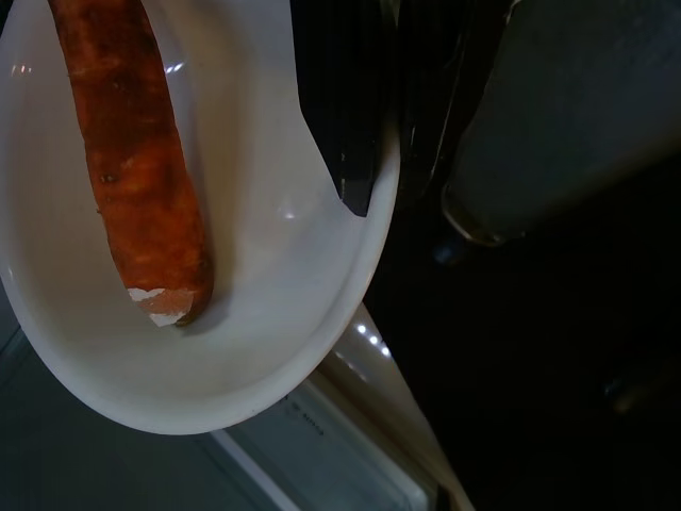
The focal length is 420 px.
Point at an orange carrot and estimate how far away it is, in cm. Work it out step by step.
Pixel: (133, 160)
Edges: (88, 169), (181, 145)
Apparent size = sqrt((181 - 88)^2 + (169 - 145)^2) = 96 px
True size ≈ 2.8 cm
Depth = focal length * true size / apparent size = 420 * 2.8 / 96 = 12.2 cm
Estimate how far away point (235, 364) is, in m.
0.126
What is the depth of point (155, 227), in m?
0.129
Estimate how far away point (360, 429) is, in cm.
55.9
